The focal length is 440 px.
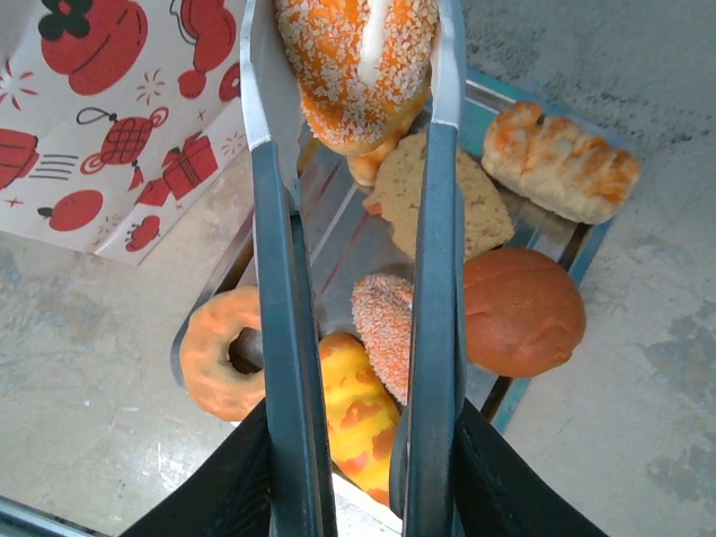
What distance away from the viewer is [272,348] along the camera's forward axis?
3.29 inches

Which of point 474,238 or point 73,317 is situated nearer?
point 474,238

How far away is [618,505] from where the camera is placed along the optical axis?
0.316 meters

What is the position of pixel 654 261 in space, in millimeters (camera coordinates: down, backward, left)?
(-6, -341, -231)

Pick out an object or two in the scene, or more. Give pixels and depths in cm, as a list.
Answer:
- striped pastry (560,161): 31.2 cm
- crumb-coated bun (358,65): 13.4 cm
- flat pale bread (479,212): 33.8 cm
- crumbed bun (386,325): 30.5 cm

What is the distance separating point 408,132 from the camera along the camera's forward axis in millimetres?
372

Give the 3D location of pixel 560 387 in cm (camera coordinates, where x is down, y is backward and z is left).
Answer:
(9.0, -33.4, -15.4)

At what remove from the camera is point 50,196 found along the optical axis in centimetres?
26.3

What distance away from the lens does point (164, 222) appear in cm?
37.7

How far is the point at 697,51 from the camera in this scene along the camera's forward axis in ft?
1.195

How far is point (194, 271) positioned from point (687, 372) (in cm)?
39.8

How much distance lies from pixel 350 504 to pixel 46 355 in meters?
0.292

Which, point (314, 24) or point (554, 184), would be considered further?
point (554, 184)

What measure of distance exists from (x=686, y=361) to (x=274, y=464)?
1.187 ft

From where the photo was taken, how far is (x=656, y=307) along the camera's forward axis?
33.5 cm

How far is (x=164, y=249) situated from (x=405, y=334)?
0.758 ft

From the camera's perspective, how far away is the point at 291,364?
0.267 ft

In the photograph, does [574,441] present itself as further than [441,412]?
Yes
